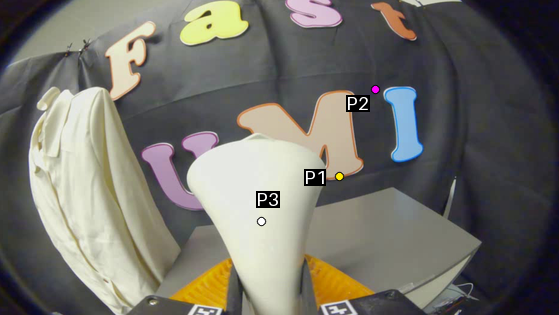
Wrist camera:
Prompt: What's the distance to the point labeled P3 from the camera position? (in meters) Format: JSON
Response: {"estimate_m": 0.097}

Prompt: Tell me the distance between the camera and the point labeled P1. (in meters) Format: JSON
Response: {"estimate_m": 0.616}

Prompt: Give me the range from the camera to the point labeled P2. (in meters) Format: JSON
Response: {"estimate_m": 0.543}

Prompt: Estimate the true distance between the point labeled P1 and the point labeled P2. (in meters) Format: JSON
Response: {"estimate_m": 0.359}

